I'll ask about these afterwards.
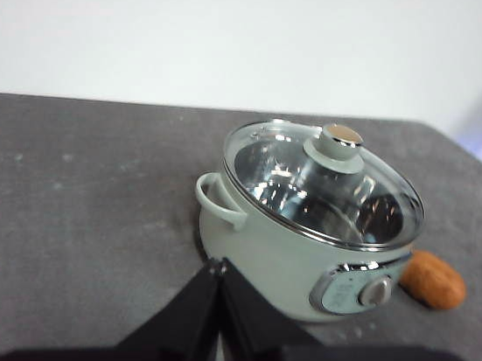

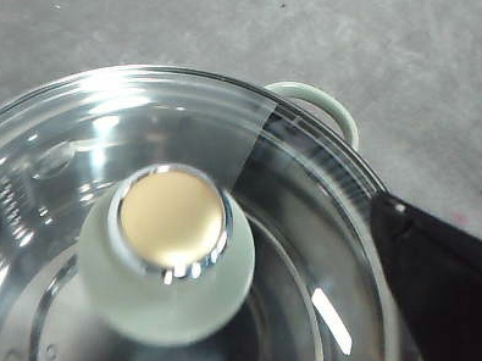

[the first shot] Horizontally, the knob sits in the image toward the right.
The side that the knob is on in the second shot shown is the left.
